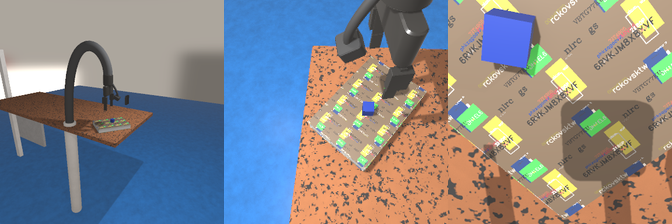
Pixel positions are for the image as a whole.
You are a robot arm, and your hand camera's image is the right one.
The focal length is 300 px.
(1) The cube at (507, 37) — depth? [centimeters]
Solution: Roughly 15.1 centimeters
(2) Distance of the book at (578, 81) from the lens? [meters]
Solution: Roughly 0.186 meters
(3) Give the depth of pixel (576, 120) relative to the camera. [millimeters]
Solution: Roughly 197 millimeters
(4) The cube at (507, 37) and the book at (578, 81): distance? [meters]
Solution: Roughly 0.054 meters
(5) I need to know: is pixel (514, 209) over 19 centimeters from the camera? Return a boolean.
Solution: True
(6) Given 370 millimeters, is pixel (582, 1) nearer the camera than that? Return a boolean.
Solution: True
